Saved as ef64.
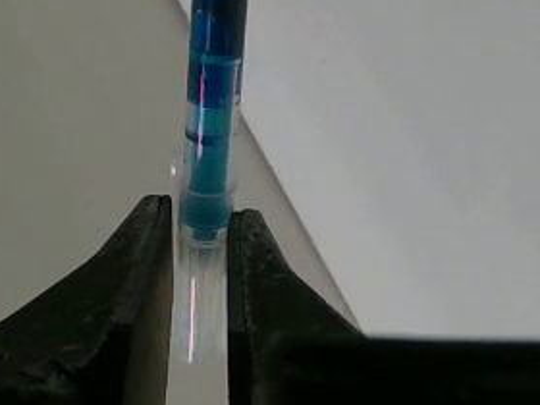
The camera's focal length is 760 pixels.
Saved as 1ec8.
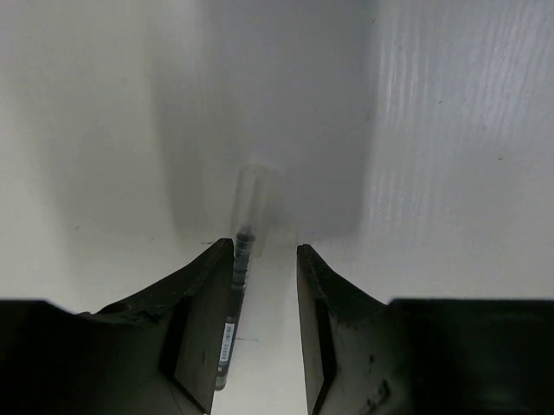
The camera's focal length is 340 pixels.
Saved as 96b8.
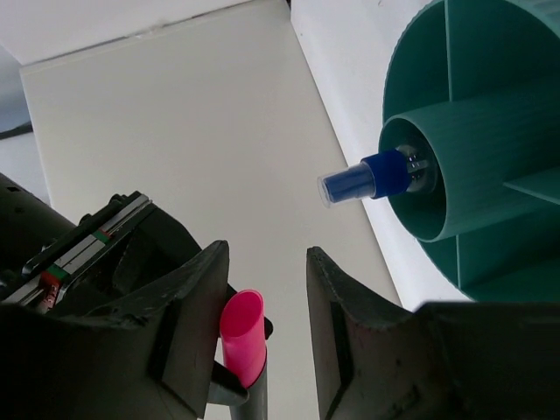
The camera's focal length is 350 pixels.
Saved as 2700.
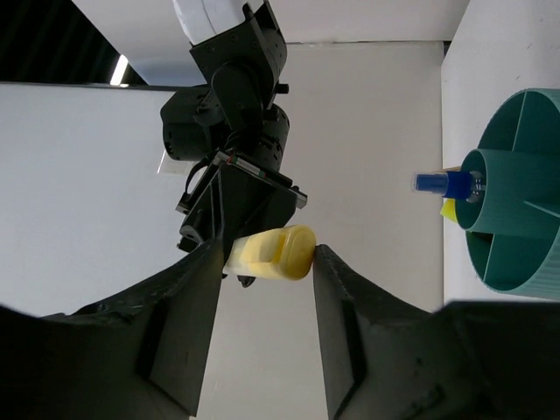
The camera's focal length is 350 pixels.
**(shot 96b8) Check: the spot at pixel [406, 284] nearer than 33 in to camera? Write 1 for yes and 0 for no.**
1

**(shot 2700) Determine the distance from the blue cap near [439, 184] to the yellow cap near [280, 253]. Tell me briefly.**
Roughly 7.1 in.

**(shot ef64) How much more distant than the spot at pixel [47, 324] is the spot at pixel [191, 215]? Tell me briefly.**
The gap is 2.2 in.

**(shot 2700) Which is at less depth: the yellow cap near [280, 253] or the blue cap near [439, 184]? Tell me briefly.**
Looks like the yellow cap.

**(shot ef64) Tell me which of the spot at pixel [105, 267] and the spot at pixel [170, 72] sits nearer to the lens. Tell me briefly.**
The closer one is the spot at pixel [105, 267].

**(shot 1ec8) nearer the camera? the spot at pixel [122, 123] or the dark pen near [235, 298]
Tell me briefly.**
The spot at pixel [122, 123] is the nearer one.

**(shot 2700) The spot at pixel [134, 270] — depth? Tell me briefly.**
Estimated at 29.7 in.

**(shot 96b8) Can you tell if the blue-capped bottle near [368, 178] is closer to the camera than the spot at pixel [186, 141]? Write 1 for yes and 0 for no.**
1

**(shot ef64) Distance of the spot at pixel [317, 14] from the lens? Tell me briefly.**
The depth is 16.1 in.

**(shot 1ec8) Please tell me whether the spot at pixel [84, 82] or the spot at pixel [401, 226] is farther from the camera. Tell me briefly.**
The spot at pixel [401, 226] is further away.

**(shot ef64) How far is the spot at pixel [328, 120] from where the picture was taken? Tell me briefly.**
Its depth is about 18.0 in.

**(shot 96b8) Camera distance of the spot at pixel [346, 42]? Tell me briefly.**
Estimated at 18.9 in.

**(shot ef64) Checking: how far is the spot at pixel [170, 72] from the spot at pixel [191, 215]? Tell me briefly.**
Approximately 15.8 in.

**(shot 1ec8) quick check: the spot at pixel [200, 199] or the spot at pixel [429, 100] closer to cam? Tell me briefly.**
Looks like the spot at pixel [429, 100].

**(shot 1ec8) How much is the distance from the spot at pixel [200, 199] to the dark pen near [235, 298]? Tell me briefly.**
Approximately 2.2 in.

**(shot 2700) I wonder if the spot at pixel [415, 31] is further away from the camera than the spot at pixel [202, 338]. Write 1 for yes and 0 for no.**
1

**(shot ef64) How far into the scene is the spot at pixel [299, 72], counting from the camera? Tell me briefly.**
Around 17.9 in.

